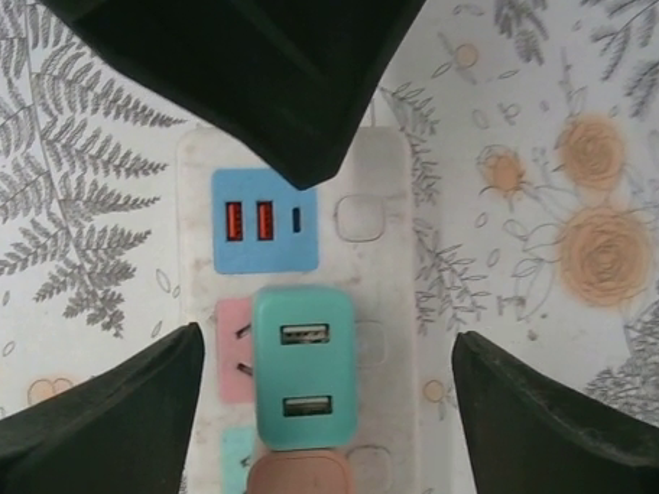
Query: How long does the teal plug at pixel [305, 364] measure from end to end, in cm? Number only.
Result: 4.2
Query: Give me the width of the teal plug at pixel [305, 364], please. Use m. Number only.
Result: 0.026
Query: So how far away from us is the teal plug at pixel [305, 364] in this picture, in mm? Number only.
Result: 146
